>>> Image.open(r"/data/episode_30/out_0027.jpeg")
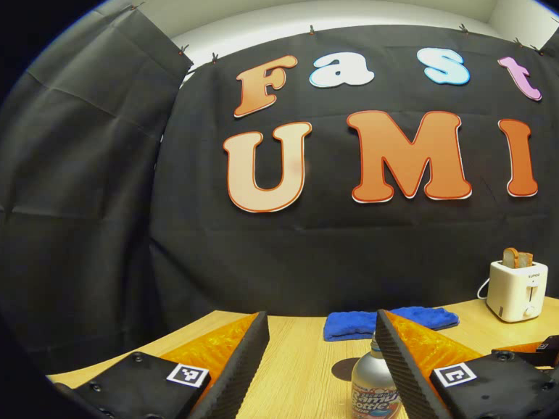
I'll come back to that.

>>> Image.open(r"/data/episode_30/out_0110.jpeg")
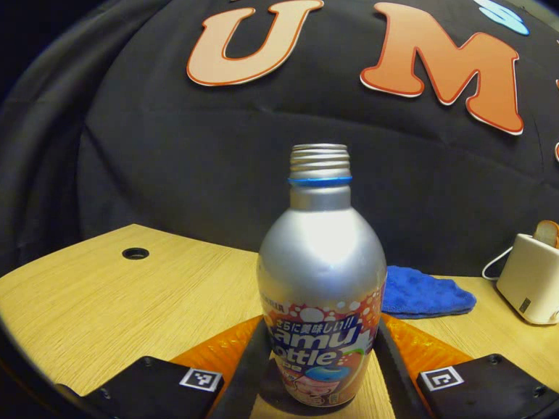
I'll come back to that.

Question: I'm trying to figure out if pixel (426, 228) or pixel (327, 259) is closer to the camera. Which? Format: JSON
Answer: {"answer": "pixel (327, 259)"}

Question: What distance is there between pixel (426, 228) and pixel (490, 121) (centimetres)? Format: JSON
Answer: {"answer_cm": 28.0}

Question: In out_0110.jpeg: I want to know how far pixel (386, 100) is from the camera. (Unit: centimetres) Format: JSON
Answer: {"answer_cm": 31.0}

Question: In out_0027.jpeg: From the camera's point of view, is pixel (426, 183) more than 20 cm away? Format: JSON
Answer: {"answer": true}

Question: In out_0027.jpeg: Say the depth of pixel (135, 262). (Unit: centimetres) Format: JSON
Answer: {"answer_cm": 66.7}

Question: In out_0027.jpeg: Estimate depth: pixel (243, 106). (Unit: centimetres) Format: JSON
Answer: {"answer_cm": 81.5}

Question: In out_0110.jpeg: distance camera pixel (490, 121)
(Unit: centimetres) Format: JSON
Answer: {"answer_cm": 26.5}

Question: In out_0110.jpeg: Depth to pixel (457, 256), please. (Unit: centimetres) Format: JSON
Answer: {"answer_cm": 37.1}

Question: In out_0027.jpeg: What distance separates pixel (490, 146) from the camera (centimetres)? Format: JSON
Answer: {"answer_cm": 48.6}

